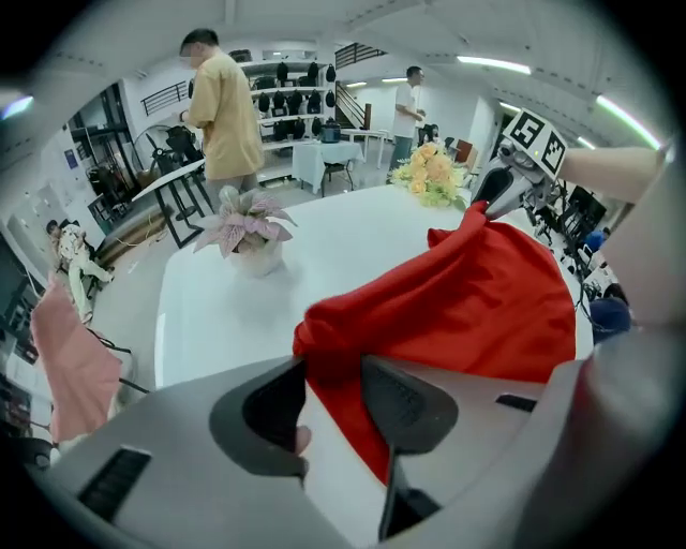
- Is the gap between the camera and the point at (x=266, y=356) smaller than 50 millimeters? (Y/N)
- N
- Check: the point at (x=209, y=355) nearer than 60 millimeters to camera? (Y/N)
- N
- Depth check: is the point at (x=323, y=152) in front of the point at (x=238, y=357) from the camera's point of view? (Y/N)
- N
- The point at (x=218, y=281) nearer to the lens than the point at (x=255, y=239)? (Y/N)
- N
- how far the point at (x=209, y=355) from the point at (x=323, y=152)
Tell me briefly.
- As the crow flies, the point at (x=209, y=355) to the point at (x=323, y=152) is 2008 millimeters.
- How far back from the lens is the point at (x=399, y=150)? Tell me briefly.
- From the viewpoint of this photo, the point at (x=399, y=150) is 1619 millimeters away.
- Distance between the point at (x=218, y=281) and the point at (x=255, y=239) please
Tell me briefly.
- The straight-line distance between the point at (x=218, y=281) and the point at (x=255, y=239) is 95 millimeters.
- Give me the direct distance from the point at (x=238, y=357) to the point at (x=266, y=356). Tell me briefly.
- The Euclidean distance from the point at (x=238, y=357) to the point at (x=266, y=356) measures 27 millimeters.
